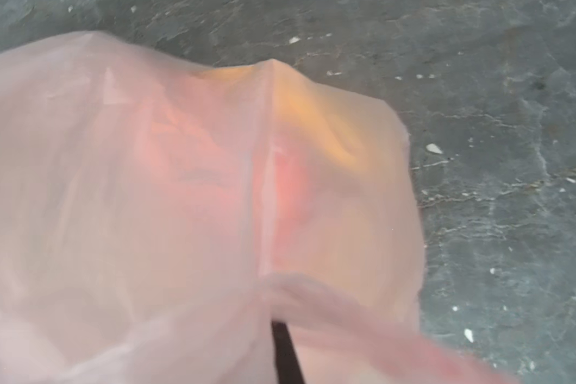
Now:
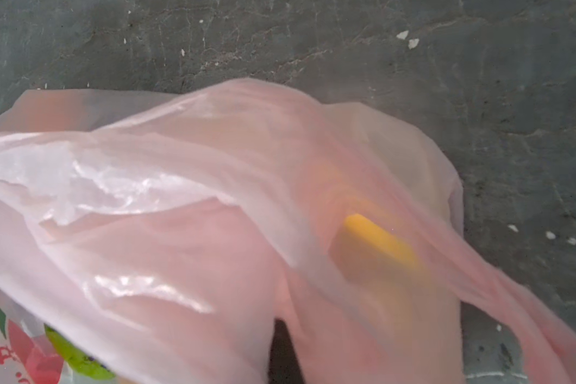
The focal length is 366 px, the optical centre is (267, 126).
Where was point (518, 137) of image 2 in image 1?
[394, 21]
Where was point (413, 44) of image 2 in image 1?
out of view
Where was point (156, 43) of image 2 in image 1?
[104, 5]
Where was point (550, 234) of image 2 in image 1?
[420, 75]
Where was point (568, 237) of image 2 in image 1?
[429, 73]
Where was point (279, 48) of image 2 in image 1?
out of view
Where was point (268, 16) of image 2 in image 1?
out of view
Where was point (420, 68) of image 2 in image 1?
out of view
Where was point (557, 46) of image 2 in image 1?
out of view
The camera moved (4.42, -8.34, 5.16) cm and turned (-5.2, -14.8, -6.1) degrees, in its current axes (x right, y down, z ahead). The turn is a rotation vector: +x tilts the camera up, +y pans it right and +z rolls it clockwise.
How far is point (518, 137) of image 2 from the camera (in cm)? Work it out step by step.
Match in image 1: (394, 21)
Lens distortion: small, but non-square pixels can throw off triangulation
Estimated depth ≈ 16.9 cm
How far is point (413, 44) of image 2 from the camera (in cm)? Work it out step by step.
Match in image 1: out of view, so can't triangulate
Estimated depth ≈ 19.8 cm
